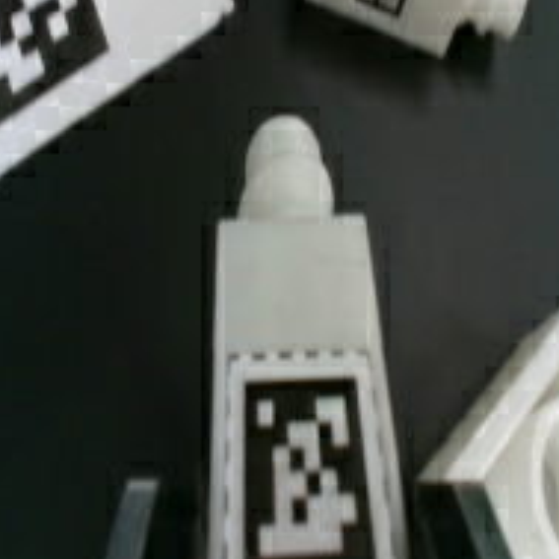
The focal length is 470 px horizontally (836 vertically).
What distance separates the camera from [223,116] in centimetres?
19.0

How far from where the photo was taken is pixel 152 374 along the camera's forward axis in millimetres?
161

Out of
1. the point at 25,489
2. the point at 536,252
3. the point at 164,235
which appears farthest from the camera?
the point at 536,252

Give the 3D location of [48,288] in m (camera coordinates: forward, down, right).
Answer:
(0.164, 0.002, -0.081)

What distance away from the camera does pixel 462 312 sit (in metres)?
0.183

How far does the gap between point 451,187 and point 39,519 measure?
0.168m

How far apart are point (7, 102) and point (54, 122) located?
0.018m

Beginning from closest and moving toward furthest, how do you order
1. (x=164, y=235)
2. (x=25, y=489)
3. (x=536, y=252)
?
(x=25, y=489)
(x=164, y=235)
(x=536, y=252)

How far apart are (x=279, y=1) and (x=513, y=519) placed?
14.7cm

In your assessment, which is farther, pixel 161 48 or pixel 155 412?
pixel 161 48

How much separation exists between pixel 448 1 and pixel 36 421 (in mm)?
181

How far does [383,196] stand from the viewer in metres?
0.191

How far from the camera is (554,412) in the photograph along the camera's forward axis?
15.3 centimetres

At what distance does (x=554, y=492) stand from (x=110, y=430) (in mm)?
153

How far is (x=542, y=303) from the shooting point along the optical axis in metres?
0.189

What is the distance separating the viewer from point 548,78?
0.219m

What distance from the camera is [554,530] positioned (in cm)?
16.5

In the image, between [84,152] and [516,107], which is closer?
[84,152]

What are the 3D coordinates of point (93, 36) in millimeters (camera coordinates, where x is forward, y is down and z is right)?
(190, -56, -76)

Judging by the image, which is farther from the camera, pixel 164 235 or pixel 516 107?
pixel 516 107

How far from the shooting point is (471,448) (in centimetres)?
14.9

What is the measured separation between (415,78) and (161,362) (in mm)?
130

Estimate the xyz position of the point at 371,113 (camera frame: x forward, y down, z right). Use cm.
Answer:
(20.1, -4.0, 3.9)
